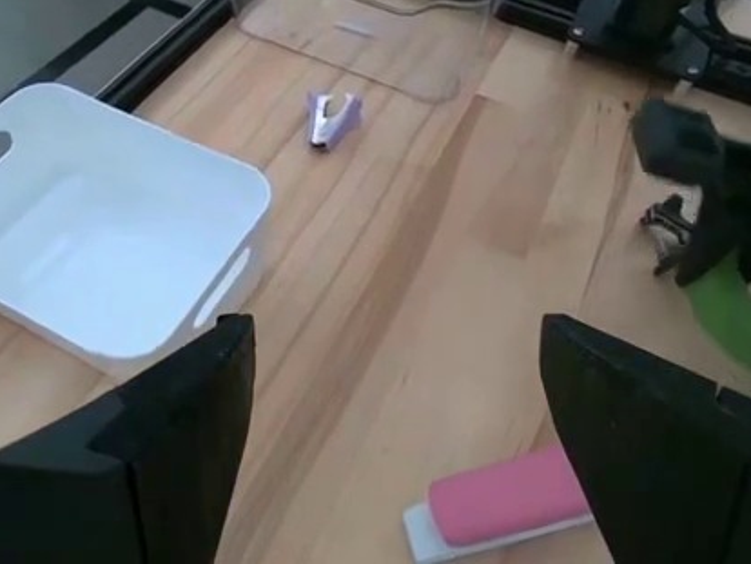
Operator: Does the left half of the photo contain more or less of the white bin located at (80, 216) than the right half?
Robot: more
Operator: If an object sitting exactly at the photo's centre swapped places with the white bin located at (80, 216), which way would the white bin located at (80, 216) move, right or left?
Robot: right
